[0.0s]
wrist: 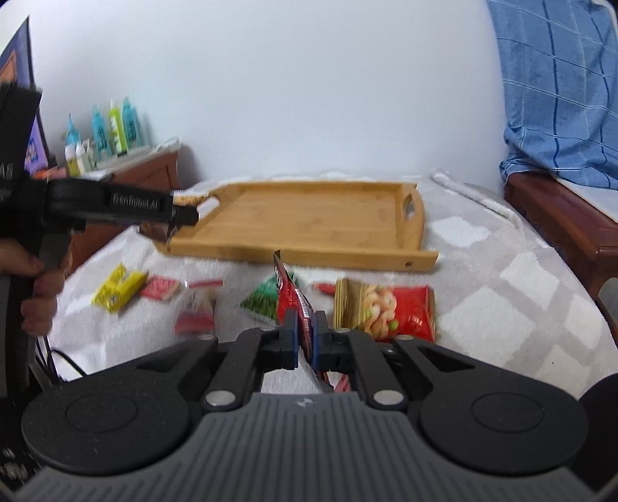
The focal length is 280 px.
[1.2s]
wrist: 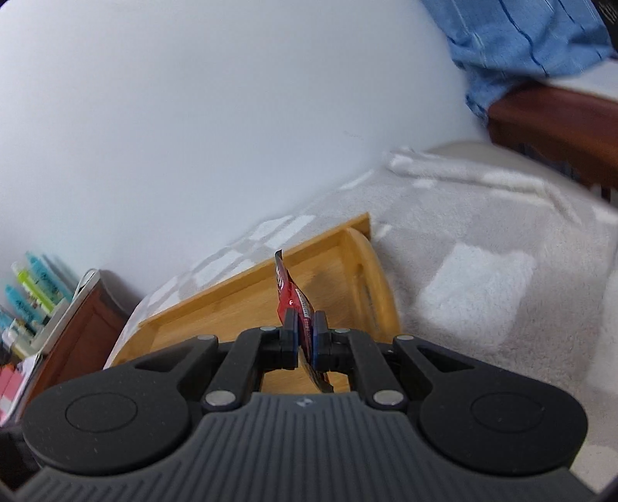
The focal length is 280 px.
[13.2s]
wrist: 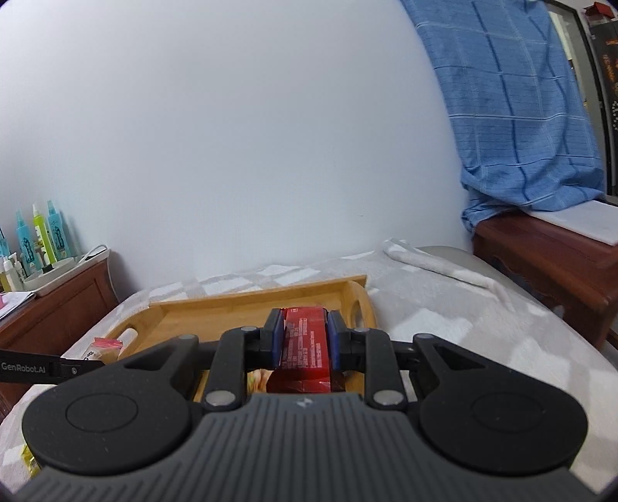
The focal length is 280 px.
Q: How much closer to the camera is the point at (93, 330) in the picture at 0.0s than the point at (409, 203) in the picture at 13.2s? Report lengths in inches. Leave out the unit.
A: 14.2
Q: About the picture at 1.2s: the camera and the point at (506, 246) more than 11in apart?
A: no
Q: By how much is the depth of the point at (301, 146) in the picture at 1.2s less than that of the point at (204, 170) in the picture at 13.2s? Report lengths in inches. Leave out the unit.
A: 5.0
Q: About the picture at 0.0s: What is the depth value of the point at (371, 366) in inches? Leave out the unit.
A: 2.8
